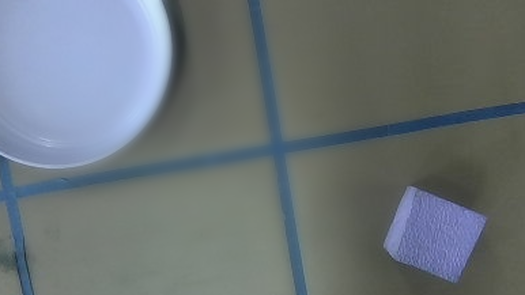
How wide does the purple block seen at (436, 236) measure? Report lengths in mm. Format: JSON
{"estimate_mm": 68}

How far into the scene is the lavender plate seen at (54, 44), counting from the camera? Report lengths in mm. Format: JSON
{"estimate_mm": 541}

